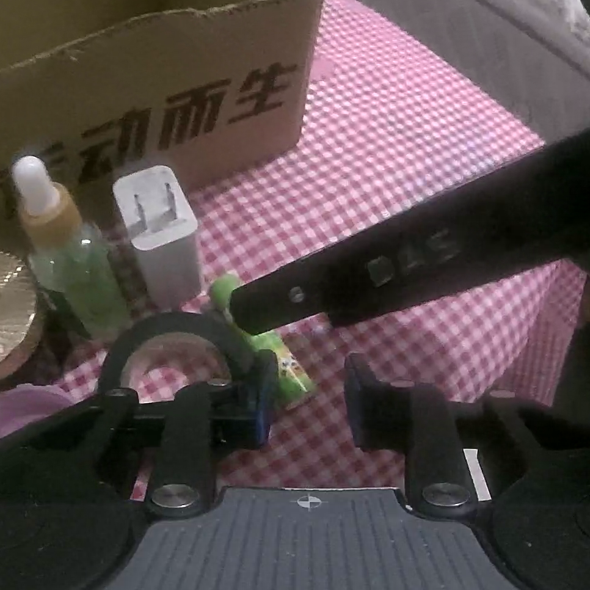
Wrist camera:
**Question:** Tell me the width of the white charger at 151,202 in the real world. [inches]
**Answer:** about 1.1 inches

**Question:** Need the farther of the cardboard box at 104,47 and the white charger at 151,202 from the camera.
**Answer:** the white charger

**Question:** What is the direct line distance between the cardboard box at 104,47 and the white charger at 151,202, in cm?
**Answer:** about 6.6 centimetres

